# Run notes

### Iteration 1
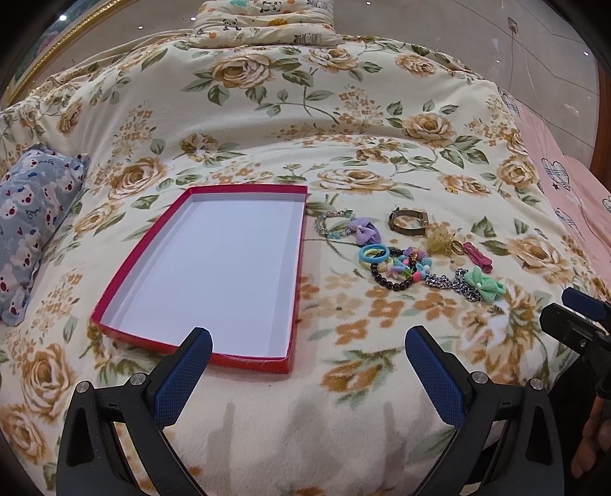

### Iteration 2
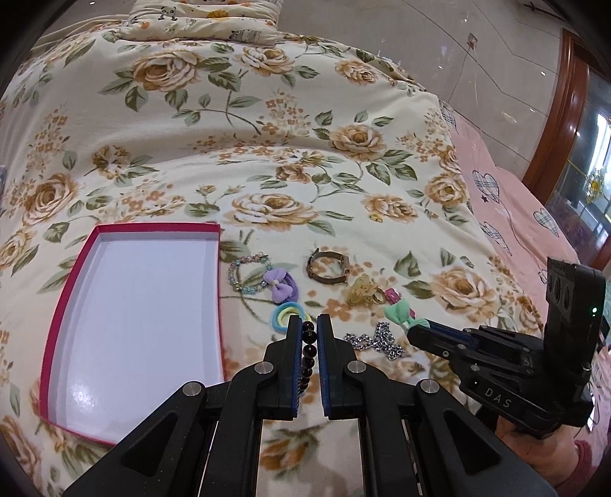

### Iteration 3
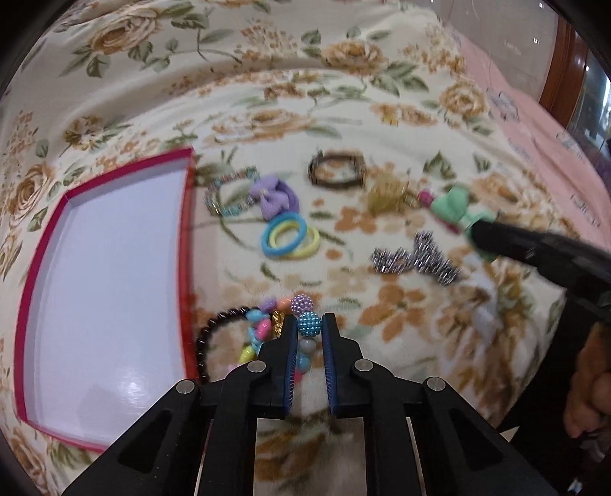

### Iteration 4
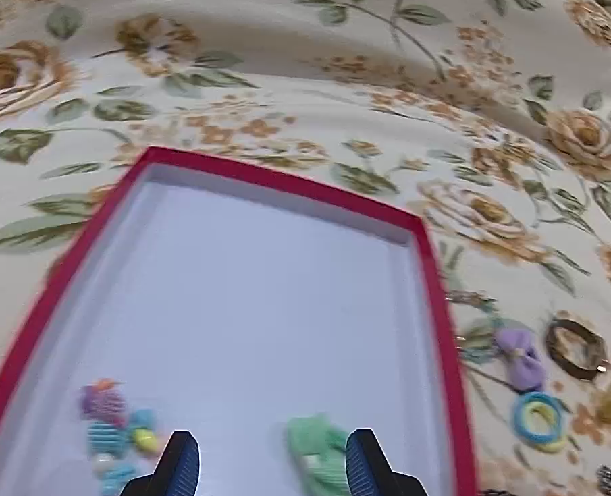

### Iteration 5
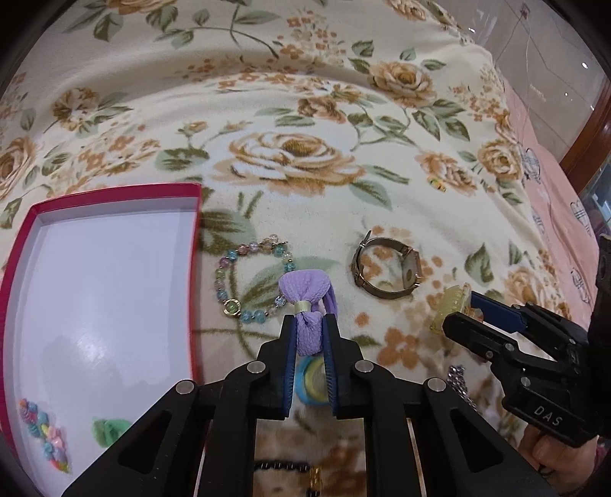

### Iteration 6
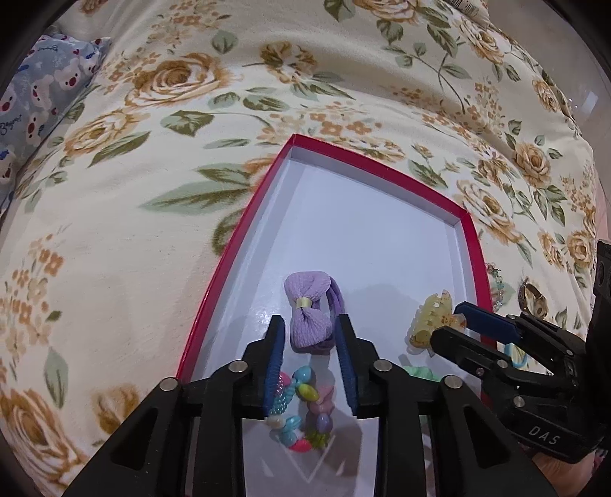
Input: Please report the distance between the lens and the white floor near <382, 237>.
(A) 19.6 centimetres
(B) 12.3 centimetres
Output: A
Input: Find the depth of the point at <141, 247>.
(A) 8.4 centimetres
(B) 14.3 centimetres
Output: B
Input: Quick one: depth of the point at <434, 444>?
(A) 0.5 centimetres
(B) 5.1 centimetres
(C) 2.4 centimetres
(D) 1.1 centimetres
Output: B
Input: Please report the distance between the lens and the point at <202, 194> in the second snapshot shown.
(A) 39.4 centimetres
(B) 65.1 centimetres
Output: A
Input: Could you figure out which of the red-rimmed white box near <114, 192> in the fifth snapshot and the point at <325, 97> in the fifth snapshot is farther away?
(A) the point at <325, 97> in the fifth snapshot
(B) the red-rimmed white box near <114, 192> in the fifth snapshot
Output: A
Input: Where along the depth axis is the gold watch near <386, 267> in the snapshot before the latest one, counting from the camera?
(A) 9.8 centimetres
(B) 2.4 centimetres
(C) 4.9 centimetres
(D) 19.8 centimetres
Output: D
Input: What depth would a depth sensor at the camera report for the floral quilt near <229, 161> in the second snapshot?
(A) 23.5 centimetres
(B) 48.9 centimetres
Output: B
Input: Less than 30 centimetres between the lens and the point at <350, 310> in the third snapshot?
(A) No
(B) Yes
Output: B
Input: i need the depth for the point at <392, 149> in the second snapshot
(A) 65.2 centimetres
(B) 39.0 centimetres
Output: A
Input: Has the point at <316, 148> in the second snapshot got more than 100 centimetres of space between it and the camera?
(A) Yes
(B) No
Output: B
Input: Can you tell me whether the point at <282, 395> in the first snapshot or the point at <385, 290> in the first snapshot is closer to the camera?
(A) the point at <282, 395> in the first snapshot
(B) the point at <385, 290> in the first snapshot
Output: A
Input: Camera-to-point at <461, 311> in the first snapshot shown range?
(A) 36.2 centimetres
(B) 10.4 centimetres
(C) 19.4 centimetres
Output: C
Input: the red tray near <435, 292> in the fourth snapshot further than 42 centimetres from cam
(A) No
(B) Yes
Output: A
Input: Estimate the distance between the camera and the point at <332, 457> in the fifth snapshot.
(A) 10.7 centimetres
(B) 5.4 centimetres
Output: A
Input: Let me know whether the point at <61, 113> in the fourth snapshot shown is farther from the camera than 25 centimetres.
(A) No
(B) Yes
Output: B
